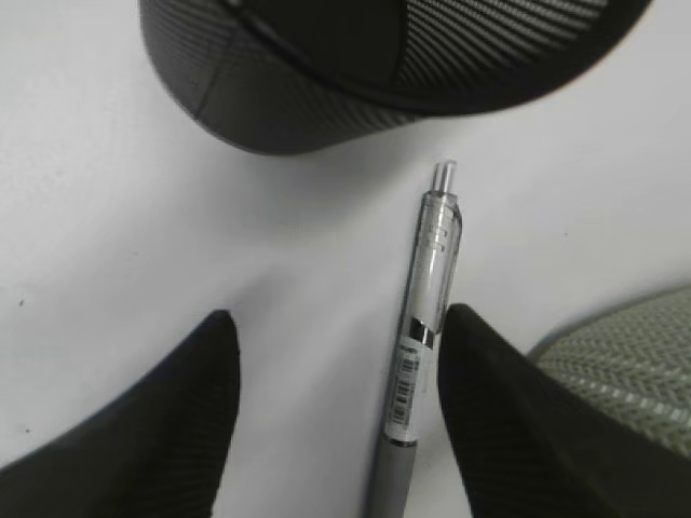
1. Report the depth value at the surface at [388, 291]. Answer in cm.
17.1 centimeters
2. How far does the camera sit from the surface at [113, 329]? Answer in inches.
5.7 inches
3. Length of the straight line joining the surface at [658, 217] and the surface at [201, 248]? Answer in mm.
173 millimeters
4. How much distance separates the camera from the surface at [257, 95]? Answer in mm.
84 millimeters
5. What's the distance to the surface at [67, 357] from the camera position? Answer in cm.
14.3 centimeters
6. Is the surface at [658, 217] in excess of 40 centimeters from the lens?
nope
